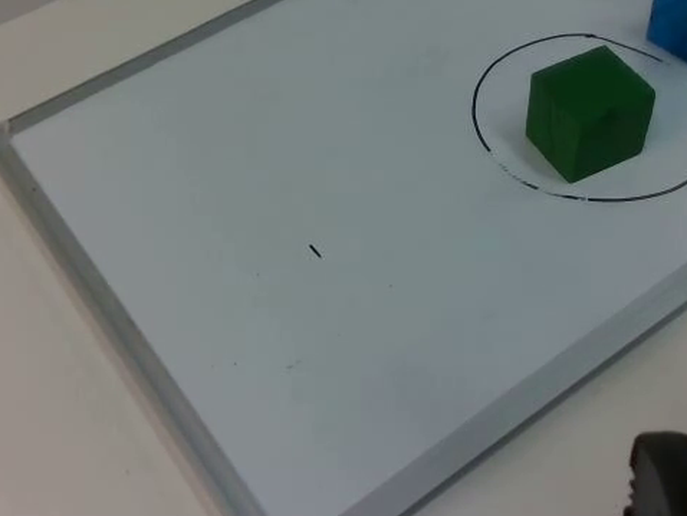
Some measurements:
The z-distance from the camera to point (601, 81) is 19.5 inches.
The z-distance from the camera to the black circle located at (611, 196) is 20.0 inches.
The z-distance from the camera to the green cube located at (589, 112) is 19.0 inches.
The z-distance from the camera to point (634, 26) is 23.7 inches.
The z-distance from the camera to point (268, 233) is 20.4 inches.
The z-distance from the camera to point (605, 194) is 20.0 inches.
